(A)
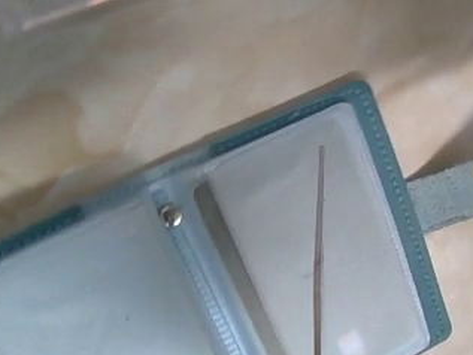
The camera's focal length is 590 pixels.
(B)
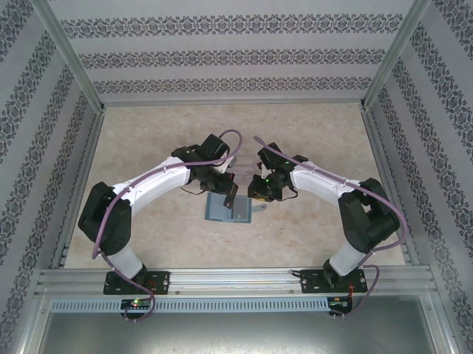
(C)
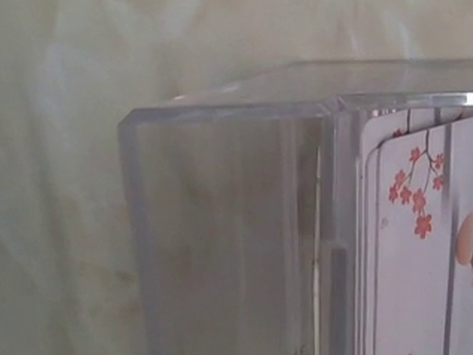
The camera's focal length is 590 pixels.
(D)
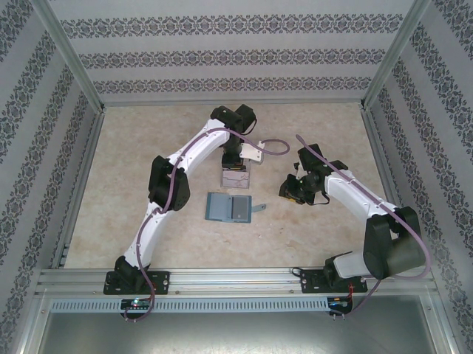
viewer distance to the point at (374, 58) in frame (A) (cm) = 20
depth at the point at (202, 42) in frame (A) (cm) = 18
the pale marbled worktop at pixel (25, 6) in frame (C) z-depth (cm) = 16
